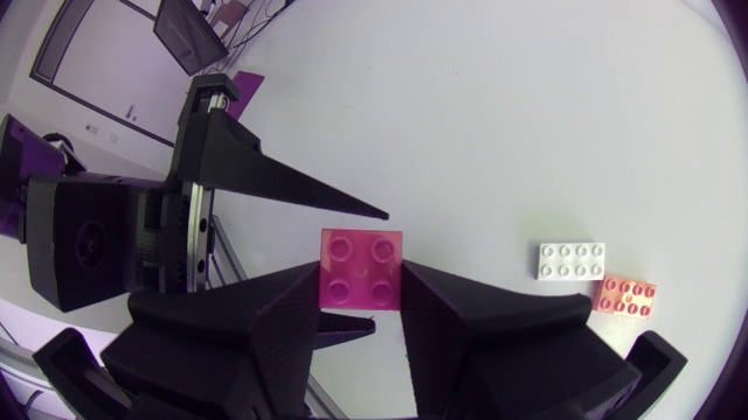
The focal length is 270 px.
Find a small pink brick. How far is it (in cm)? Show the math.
Location: (361, 268)
Edges: (359, 310), (361, 230)
Span in pixels = sqrt((361 - 359)^2 + (310 - 230)^2) = 80 px
Real span: about 3.1 cm
Distance from the camera = focal length * real span / span in pixels = 270 * 3.1 / 80 = 10.5 cm
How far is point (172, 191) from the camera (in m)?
0.094
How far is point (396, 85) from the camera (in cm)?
34.1
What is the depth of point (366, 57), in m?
0.395
